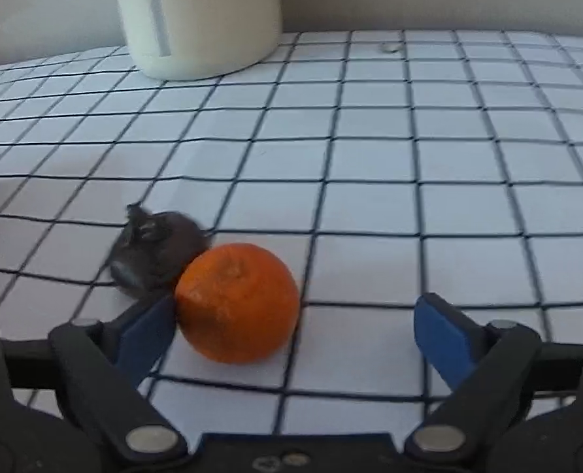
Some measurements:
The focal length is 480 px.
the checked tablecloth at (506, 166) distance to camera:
23.9 cm.
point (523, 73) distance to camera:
32.0 cm.
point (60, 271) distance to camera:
21.4 cm.
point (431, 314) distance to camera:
12.2 cm.
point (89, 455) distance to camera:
5.4 cm.
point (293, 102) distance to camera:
31.5 cm.
